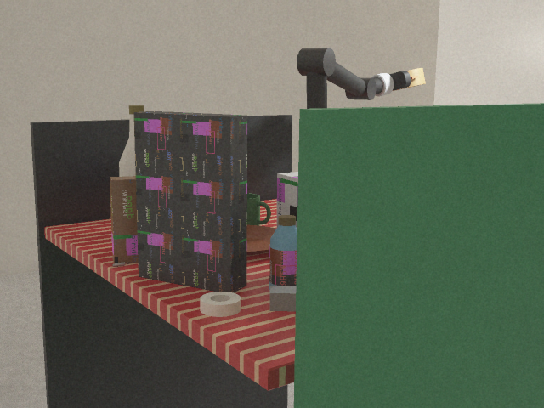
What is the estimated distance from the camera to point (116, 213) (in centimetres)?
124.6

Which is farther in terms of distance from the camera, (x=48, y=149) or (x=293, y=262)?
(x=48, y=149)

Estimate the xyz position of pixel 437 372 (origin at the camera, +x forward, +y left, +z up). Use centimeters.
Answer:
(88.0, -22.3, -22.8)

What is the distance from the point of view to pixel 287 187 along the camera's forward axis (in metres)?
1.165

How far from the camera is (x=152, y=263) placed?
1.169 metres

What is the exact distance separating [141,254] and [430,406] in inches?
22.38

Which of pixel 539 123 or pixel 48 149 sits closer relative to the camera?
pixel 539 123

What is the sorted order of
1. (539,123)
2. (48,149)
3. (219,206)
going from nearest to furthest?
(539,123) < (219,206) < (48,149)

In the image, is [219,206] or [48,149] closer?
[219,206]

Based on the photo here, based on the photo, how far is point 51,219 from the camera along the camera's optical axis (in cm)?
159.2

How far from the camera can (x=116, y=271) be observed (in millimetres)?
1222

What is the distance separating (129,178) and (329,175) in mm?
643

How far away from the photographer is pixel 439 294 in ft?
2.804

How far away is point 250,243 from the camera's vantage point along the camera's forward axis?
4.664 feet

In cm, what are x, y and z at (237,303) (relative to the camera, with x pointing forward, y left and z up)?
(101.1, 5.3, -15.5)

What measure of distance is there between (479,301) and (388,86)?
107.8cm

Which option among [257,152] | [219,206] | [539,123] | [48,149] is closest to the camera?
[539,123]

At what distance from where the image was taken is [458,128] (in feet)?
2.700

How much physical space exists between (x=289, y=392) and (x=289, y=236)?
178.4 cm

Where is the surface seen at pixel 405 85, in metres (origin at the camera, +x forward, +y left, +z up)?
(1.866, -0.380, 0.339)

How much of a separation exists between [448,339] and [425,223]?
0.587 ft

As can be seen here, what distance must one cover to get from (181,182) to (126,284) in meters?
0.224

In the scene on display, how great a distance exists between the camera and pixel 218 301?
3.421 feet
